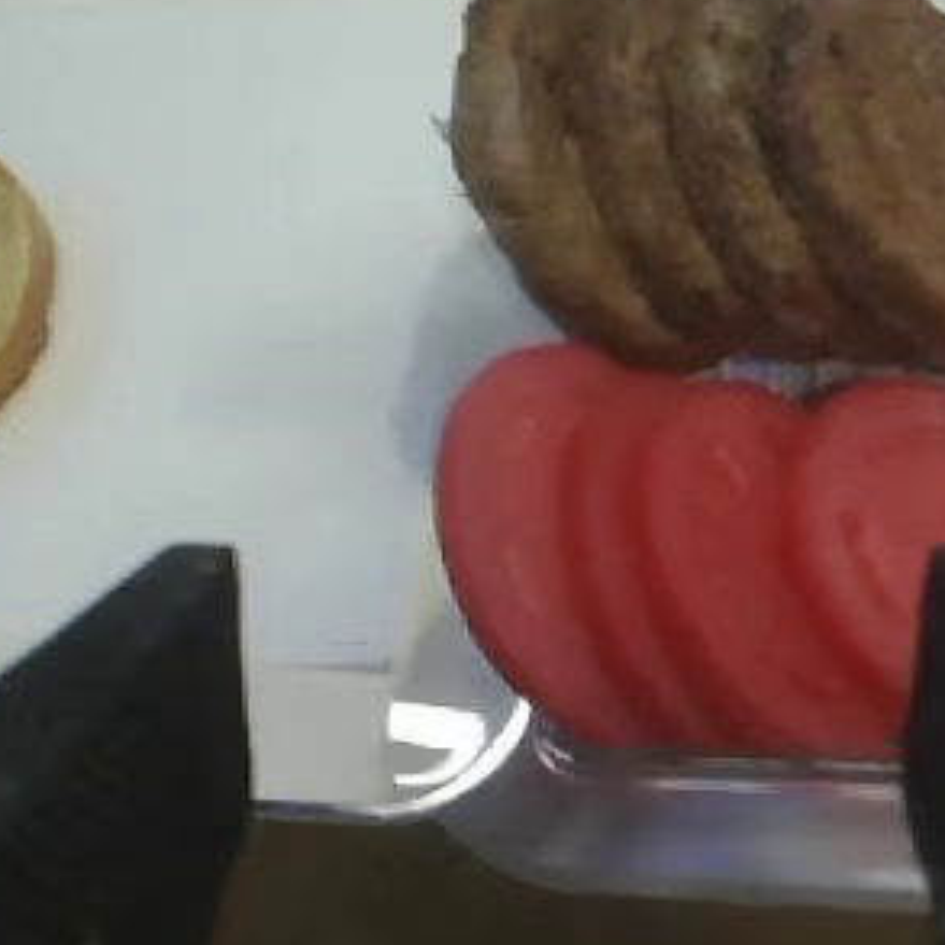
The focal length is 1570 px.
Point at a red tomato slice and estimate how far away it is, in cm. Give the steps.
Pixel: (714, 469)
Endpoints: (690, 387), (812, 754)
Span in the image = √((812 − 690)² + (754 − 387)²) = 387 px
Real span ≈ 7.4 cm
Depth = focal length × real span ÷ span in the image = 1570 × 7.4 ÷ 387 = 30.0 cm
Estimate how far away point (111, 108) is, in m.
0.440
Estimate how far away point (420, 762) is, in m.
0.320
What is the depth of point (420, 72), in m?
0.432
